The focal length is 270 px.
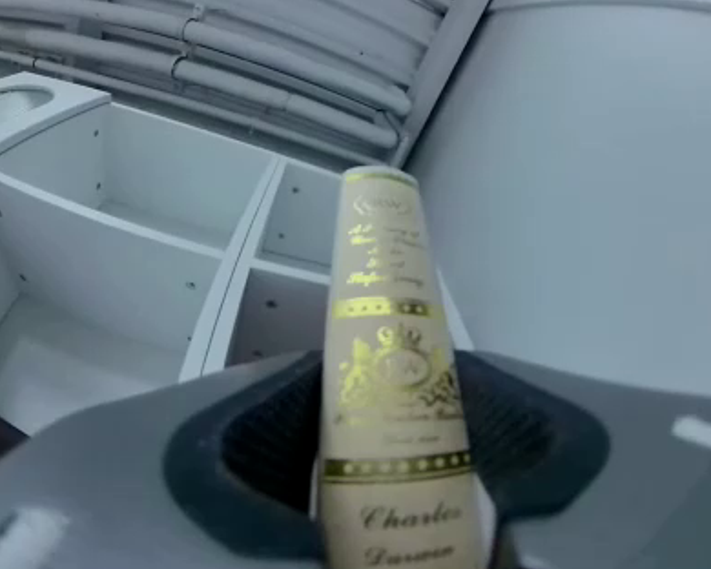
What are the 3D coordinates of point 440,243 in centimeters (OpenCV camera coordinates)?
(32.1, -14.9, 100.3)

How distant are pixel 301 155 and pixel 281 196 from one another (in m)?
0.770

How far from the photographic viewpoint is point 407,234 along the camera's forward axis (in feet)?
0.356

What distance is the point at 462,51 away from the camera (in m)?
1.010

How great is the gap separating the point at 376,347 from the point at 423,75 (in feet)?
4.903

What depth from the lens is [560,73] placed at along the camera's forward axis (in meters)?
0.504

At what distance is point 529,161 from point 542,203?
147 mm

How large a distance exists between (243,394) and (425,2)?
1714 mm

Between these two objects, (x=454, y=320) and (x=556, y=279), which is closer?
(x=454, y=320)

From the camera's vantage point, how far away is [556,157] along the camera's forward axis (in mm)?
538

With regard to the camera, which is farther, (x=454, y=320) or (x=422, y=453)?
(x=454, y=320)

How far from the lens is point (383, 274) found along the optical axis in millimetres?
101

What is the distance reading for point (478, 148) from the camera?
853 mm

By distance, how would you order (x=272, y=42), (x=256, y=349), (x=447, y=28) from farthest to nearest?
1. (x=272, y=42)
2. (x=447, y=28)
3. (x=256, y=349)

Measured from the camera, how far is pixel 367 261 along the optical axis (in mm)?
104

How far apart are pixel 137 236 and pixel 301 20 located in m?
1.393

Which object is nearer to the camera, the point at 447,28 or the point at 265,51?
the point at 265,51

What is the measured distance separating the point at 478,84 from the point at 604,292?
97.0 cm

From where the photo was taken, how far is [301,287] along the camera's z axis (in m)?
0.335

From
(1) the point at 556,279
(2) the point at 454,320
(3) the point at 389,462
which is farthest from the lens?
(1) the point at 556,279

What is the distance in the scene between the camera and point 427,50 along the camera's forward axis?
1.081m

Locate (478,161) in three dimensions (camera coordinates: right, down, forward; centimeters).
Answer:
(43.8, -42.4, 84.4)

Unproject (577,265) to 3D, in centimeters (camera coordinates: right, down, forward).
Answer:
(47.1, -1.9, 48.8)
